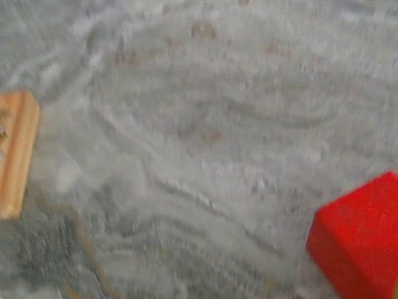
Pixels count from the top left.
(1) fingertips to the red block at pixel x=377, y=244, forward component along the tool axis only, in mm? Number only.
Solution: 18
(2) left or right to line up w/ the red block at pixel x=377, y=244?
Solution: right
